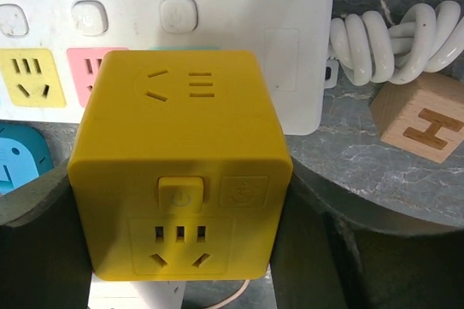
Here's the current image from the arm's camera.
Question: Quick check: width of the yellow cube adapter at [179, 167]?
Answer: about 5.8 cm

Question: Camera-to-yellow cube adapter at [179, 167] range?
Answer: about 9.5 cm

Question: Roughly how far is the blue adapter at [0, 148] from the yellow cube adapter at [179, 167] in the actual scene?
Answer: about 19.5 cm

